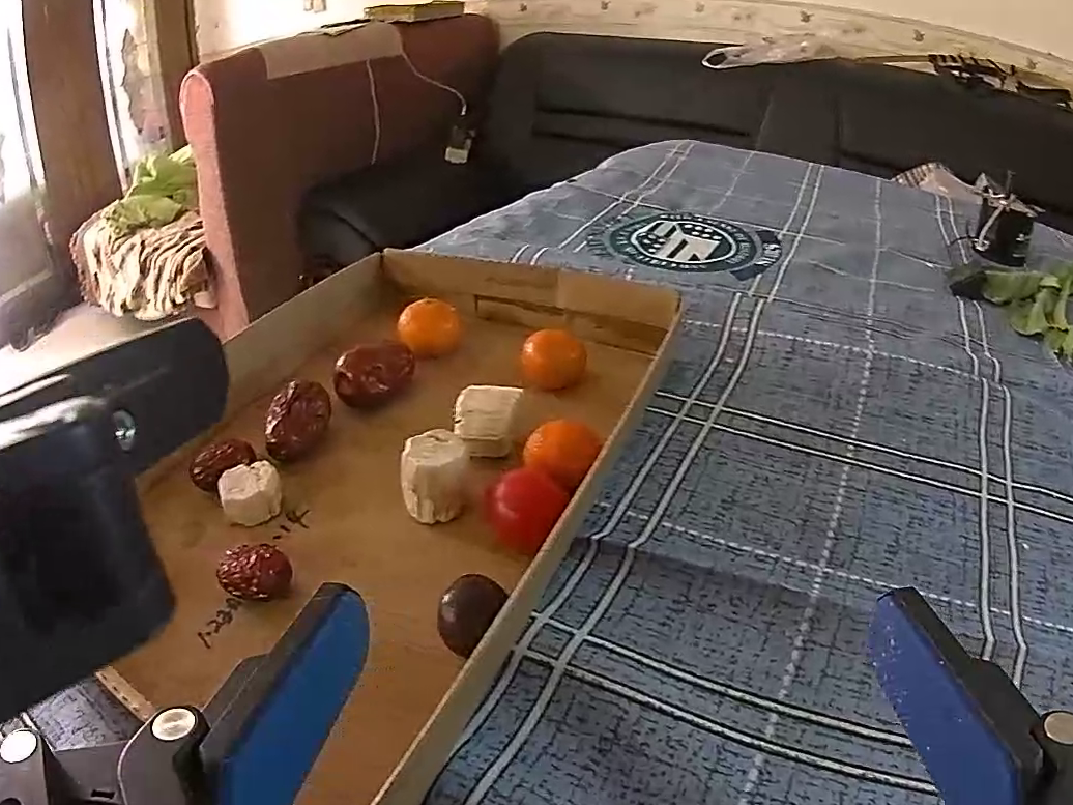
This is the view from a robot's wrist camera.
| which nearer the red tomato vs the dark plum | dark plum |
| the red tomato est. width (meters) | 0.027 |
